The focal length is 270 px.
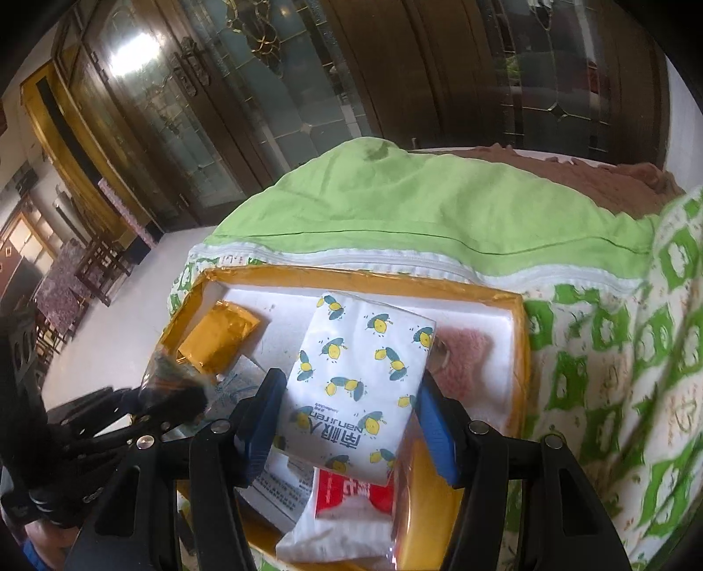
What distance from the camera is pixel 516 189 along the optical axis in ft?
0.640

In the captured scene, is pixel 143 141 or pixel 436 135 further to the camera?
pixel 143 141

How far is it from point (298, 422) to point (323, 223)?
0.191 metres

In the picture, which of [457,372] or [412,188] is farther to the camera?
[412,188]

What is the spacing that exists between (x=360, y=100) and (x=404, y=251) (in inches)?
30.26

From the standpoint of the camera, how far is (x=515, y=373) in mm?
129

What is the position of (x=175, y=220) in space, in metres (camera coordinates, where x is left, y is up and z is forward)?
(1.437, 0.692, 1.850)

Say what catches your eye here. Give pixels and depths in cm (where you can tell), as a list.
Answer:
- tissue pack [356,387]: 10.0 cm
- red-and-white packet [352,501]: 10.8 cm
- tray [519,352]: 12.8 cm
- foil packet [220,338]: 21.2 cm
- green-patterned quilt [615,374]

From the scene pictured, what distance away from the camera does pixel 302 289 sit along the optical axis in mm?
228

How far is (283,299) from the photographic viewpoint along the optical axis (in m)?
0.243

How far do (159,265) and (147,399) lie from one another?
6.885 ft

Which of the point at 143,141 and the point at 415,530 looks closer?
the point at 415,530

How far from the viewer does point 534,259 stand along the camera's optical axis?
168 millimetres

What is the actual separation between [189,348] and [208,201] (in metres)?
1.620

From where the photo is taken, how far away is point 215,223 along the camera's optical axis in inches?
64.77

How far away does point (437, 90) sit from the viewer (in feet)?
1.790

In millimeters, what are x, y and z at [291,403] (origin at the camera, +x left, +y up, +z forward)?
(23, -40, 101)

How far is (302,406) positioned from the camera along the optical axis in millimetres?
100
